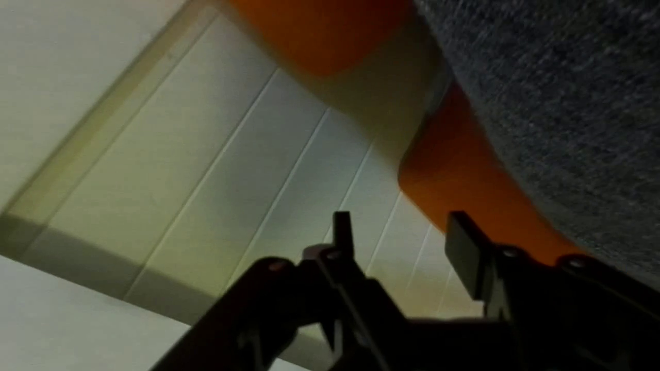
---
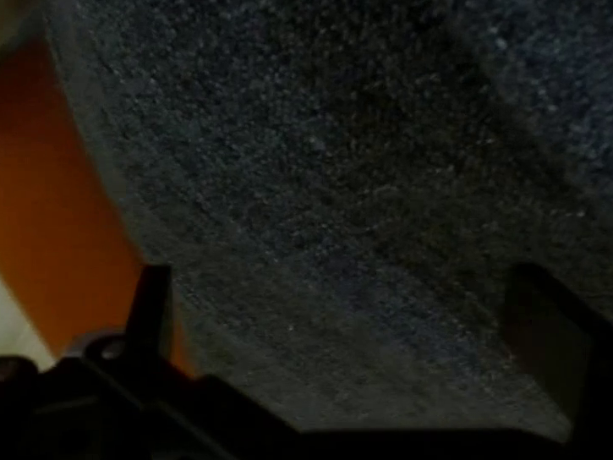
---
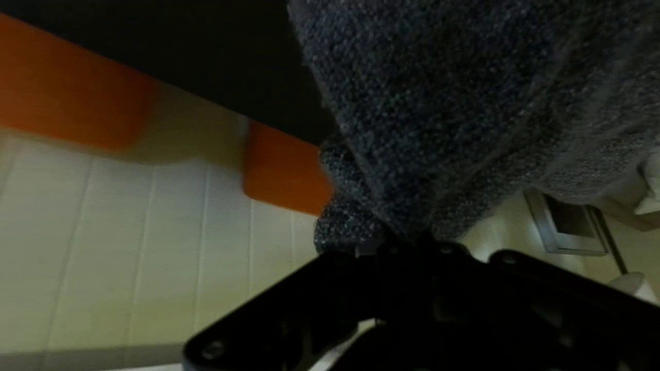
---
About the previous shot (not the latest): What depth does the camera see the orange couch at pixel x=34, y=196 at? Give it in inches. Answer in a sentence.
From the lens, the orange couch at pixel x=34, y=196 is about 16.8 inches away.

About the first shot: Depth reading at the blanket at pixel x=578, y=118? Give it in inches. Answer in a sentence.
Relative to the camera, the blanket at pixel x=578, y=118 sits at a depth of 8.0 inches.

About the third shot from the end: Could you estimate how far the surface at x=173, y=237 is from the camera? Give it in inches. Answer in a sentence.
Relative to the camera, the surface at x=173, y=237 sits at a depth of 13.7 inches.

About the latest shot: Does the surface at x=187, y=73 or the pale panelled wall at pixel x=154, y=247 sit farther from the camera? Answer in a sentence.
Of the surface at x=187, y=73 and the pale panelled wall at pixel x=154, y=247, the camera is farther from the pale panelled wall at pixel x=154, y=247.

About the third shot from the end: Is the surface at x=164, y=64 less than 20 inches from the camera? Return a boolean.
true

